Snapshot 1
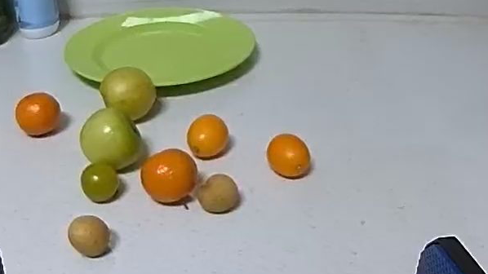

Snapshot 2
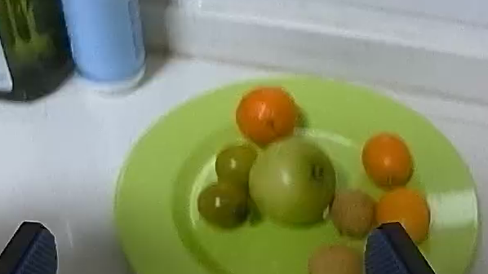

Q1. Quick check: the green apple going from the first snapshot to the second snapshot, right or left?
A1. Right.

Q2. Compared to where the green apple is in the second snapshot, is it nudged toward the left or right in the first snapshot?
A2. Left.

